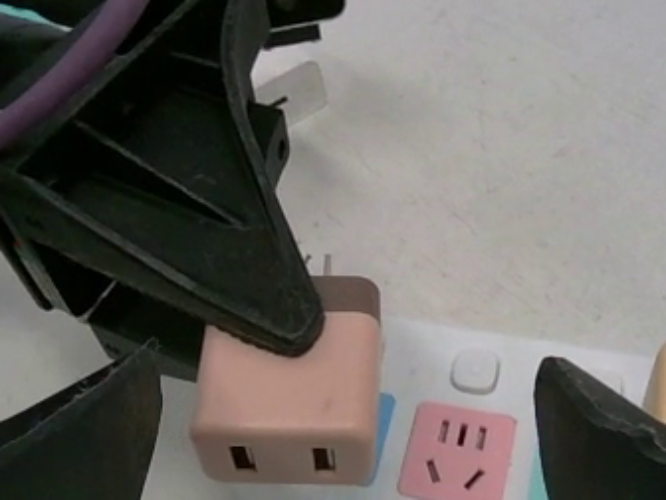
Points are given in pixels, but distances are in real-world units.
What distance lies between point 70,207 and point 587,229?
8.85 inches

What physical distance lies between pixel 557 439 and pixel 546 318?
0.18 m

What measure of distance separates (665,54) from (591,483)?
0.33 meters

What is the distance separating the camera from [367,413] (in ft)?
0.54

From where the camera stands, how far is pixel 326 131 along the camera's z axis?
15.61 inches

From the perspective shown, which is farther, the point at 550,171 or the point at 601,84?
the point at 601,84

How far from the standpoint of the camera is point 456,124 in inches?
15.04

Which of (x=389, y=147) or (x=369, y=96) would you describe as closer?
(x=389, y=147)

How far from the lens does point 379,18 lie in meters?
0.44

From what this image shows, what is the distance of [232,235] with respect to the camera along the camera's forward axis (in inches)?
7.36

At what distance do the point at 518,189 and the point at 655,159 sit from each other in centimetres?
6.3

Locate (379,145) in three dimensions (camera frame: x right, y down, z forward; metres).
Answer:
(0.023, -0.051, 0.383)

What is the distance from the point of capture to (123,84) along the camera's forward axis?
0.20 meters

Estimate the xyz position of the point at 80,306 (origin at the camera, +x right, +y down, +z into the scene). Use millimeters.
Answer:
(-72, 16, 226)

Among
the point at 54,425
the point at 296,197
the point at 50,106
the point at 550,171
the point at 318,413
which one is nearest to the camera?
the point at 54,425

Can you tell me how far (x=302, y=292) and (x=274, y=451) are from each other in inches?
1.40

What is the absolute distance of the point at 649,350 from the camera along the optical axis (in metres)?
0.29

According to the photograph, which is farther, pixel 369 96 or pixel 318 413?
pixel 369 96

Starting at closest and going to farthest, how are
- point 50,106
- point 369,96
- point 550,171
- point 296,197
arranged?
point 50,106 → point 550,171 → point 296,197 → point 369,96

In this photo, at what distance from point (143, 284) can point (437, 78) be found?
258mm

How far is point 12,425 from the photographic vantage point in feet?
0.35

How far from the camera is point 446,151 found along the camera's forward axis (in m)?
0.37

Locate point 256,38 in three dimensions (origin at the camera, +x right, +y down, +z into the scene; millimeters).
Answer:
(-22, -63, 237)
